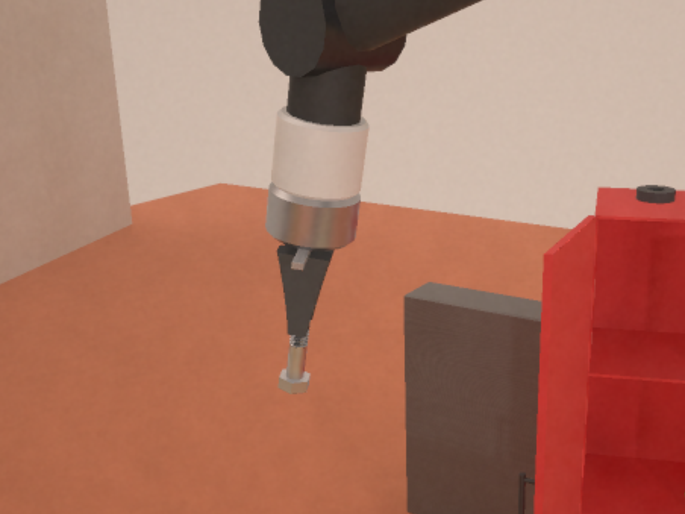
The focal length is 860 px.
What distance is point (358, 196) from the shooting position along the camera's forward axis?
696 mm

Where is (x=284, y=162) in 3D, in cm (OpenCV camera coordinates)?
(-4.3, -7.1, 66.6)

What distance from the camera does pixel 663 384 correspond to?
1.676 meters

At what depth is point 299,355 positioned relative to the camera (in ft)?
2.462

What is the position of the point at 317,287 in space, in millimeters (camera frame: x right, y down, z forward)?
(-19, 25, 702)

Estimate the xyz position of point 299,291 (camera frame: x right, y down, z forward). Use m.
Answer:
(-0.034, 0.028, 0.707)

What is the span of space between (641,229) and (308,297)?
1084 mm

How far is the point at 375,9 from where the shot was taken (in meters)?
0.577

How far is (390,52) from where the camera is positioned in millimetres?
651

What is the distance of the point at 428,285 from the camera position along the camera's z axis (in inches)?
79.02

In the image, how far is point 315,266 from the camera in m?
0.690

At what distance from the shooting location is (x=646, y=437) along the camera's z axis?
171.8cm

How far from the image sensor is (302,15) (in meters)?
0.613
